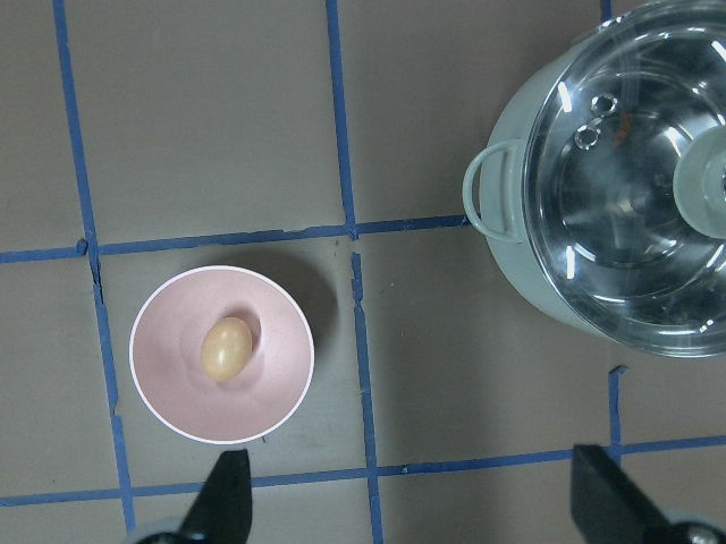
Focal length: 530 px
Measured along the approach axis, the fingertips are short of the lid at x=626, y=164 by 29.3 cm.
Relative to the gripper, the lid at x=626, y=164 is on the right.
Seen from the hand camera, aiming at the lid at x=626, y=164 calls for a shift up.
The distance between the lens and the pink bowl at x=238, y=410 is 47.0 cm.
Taken left-right from the claw, the pink bowl at x=238, y=410 is located 12.8 cm left.
